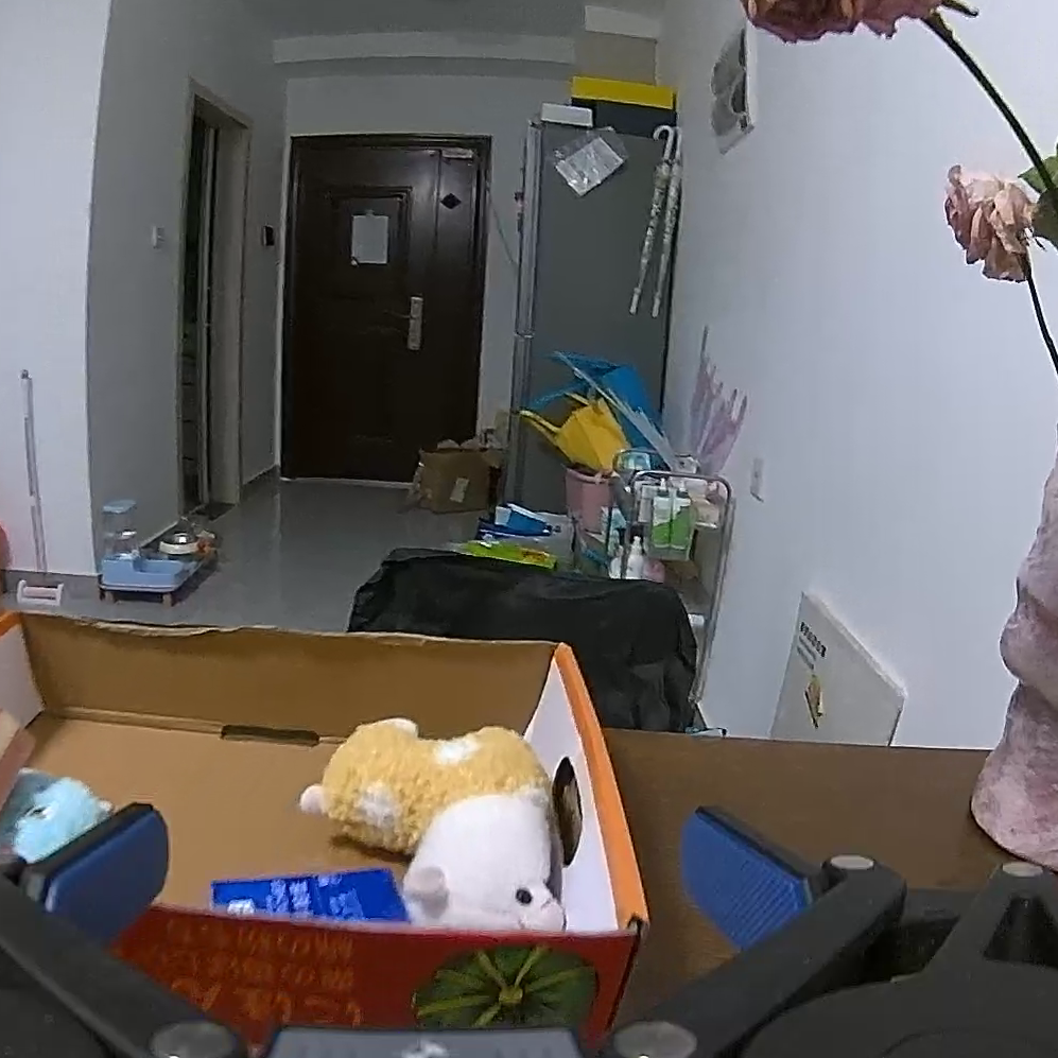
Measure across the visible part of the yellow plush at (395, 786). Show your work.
Real span ~ 9.7 cm
Edges: (318, 813), (527, 742)
Span in the image = sqrt((527 - 318)**2 + (813 - 742)**2) = 221 px
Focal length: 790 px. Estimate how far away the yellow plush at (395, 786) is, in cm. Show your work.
Distance = focal length * real span / span in the image = 790 * 9.7 / 221 = 34.7 cm
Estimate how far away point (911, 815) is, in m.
0.39
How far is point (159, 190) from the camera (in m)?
2.67
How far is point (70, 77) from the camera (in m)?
1.99
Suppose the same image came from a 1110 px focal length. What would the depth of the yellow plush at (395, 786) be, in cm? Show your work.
Distance = focal length * real span / span in the image = 1110 * 9.7 / 221 = 48.7 cm
